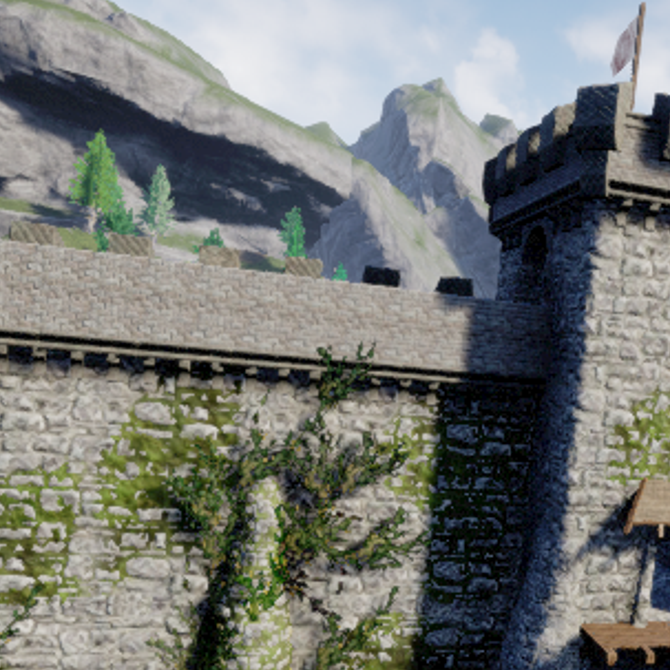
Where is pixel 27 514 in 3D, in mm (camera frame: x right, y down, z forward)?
(-9063, 5607, 23473)

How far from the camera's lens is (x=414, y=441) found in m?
24.3

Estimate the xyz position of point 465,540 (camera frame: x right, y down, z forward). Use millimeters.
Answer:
(4719, 7425, 24451)

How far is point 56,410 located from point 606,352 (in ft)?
56.3

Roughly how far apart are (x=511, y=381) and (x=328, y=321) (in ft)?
21.8

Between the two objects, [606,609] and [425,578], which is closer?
[606,609]

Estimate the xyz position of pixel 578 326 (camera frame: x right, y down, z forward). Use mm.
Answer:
(7903, -278, 21950)

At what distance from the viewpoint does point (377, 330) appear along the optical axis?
2370cm

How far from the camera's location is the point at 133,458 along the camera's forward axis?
2368cm

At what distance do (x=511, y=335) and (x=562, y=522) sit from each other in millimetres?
6664

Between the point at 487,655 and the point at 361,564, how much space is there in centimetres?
600

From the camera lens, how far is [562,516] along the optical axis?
21734 millimetres

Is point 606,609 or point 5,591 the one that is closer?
point 606,609

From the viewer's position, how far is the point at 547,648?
21.4 m

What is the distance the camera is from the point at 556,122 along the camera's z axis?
23.4 metres

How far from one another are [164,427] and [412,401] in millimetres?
7962

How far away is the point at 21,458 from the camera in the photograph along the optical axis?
23.5 meters

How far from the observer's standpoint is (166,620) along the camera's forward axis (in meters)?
23.7

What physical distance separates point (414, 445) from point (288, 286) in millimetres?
6792

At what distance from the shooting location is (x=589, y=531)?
854 inches
